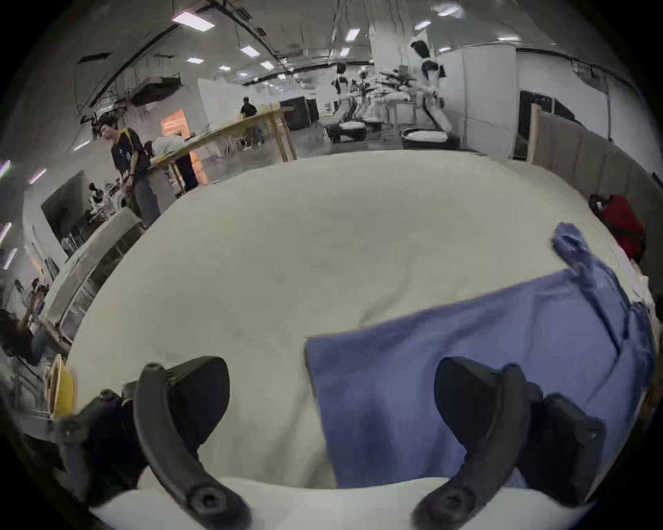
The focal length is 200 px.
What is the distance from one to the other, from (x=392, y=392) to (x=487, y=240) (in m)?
0.260

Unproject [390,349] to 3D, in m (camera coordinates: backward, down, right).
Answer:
(-0.156, 0.073, 0.051)

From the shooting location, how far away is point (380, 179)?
44.7 centimetres

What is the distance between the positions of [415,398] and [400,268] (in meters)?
0.147

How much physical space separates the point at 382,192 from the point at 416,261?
0.219 meters

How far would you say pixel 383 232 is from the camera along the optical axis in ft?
0.936

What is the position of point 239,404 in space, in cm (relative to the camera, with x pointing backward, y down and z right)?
(-13.6, 12.6, -8.4)

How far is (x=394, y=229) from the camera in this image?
11.29 inches

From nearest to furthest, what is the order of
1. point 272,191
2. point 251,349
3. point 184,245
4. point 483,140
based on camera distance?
point 251,349 → point 184,245 → point 272,191 → point 483,140

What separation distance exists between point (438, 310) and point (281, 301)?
0.170 m

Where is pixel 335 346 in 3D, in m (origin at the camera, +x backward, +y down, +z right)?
(-0.168, 0.073, 0.004)

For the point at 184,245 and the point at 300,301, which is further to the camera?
the point at 184,245

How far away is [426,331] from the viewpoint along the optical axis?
160 millimetres

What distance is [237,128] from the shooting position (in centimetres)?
117.9

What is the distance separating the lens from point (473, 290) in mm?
183

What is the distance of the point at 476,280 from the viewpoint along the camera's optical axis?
193 millimetres

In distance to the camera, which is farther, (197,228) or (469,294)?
(197,228)

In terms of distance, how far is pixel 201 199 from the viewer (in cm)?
62.9

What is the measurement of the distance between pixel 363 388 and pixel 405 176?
47.7 centimetres

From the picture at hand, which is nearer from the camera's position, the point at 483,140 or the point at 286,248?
the point at 286,248

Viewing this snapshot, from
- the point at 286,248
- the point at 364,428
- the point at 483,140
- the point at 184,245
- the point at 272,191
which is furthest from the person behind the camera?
the point at 483,140

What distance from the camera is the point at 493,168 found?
0.481 meters

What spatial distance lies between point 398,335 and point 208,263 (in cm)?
31.9
